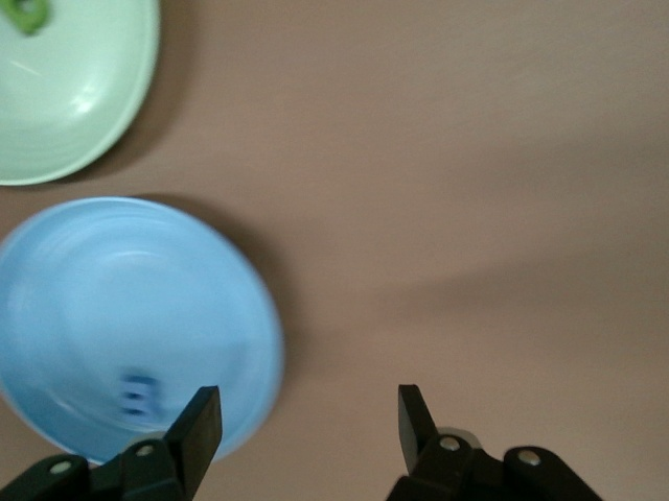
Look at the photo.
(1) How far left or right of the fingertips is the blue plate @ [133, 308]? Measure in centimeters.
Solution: Left by 13.0cm.
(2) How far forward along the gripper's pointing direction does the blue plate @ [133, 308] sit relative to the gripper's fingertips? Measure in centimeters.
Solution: Approx. 12.0cm.
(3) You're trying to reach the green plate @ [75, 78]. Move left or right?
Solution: Left.
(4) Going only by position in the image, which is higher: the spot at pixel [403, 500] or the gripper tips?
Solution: The gripper tips.
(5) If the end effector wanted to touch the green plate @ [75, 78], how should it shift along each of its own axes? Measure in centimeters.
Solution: Left by 15.0cm, up by 15.7cm, forward by 10.5cm.
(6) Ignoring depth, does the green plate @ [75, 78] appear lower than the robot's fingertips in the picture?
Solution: No.
